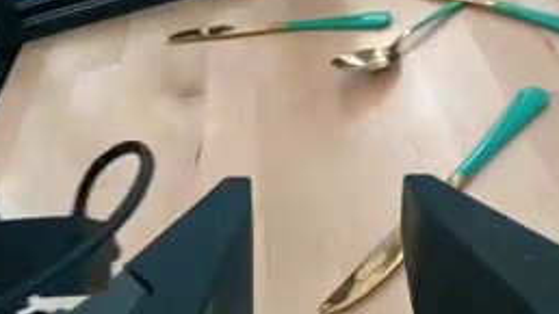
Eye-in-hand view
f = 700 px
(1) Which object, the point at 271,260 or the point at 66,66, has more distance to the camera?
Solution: the point at 66,66
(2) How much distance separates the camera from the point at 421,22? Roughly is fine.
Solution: approximately 62 cm
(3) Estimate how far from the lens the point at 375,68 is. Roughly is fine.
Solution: approximately 57 cm
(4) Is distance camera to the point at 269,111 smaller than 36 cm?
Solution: no
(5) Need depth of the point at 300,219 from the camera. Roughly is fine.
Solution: approximately 48 cm
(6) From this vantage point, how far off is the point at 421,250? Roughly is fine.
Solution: approximately 10 cm
